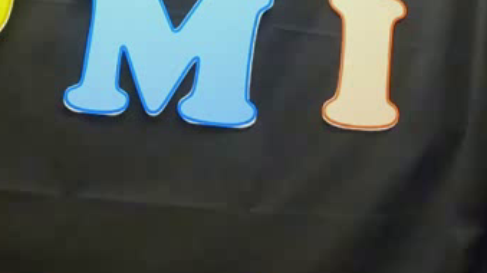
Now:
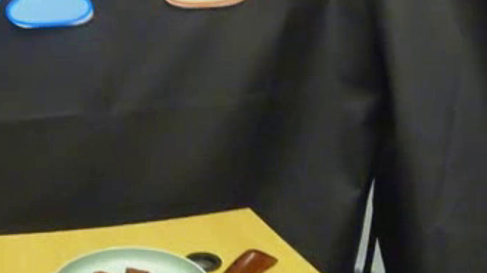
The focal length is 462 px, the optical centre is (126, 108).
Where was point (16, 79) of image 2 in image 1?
[173, 168]
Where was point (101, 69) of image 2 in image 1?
[251, 171]
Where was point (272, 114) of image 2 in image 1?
[389, 231]
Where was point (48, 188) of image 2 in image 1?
[177, 267]
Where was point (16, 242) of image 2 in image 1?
out of view
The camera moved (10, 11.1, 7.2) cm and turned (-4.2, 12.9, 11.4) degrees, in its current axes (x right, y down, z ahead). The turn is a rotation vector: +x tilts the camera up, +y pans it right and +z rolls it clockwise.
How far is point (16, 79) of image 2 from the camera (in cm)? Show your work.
Match in image 1: (173, 168)
Lens distortion: too large to triangulate
Estimated depth ≈ 73.2 cm
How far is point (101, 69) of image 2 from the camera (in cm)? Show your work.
Match in image 1: (251, 171)
Lens distortion: too large to triangulate
Estimated depth ≈ 76.7 cm
